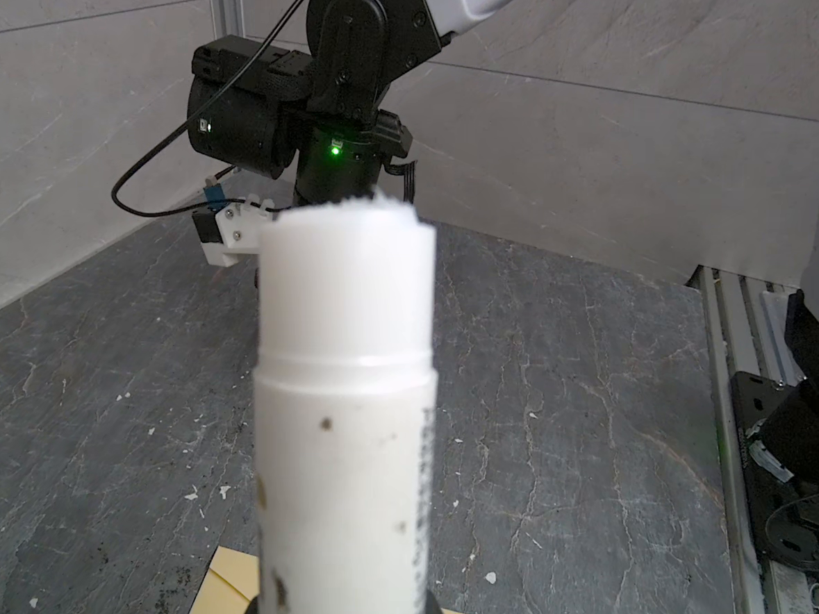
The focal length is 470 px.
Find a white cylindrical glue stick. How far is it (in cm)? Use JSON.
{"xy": [346, 377], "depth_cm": 5.4}
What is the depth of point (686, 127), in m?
0.547
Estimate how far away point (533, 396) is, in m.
0.442
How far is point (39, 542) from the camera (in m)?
0.327
